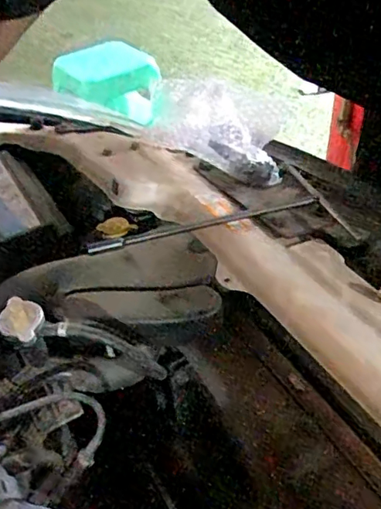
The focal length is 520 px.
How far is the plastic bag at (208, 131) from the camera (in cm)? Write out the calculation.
Opposite edges: (146, 129), (279, 169)
Real span ≈ 20.6 cm
Span in pixels = √((279 - 146)² + (169 - 129)²) = 139 px
Depth = focal length × real span / span in pixels = 520 × 20.6 / 139 = 77.1 cm
